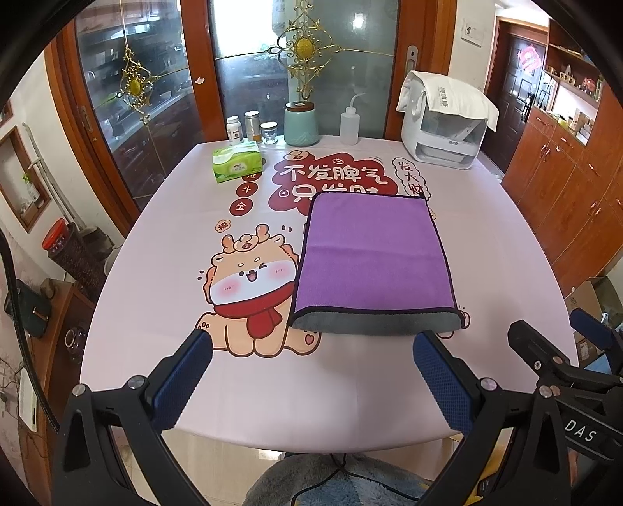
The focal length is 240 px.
Prompt: Work out how far pixel (x=365, y=395) is from the camera's viewpoint. (in inches) Format: JSON
Response: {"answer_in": 11.8}

Prompt: Does pixel (x=213, y=123) appear deeper in the image than pixel (x=361, y=340)? Format: JSON
Response: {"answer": true}

Prompt: How far into the scene is pixel (x=291, y=366), counting from the camera? (in inches) Format: JSON
Response: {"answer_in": 12.9}

Prompt: what's the real distance pixel (x=213, y=123) to pixel (x=361, y=340)
(in inches) Format: JSON
Response: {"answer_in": 33.9}

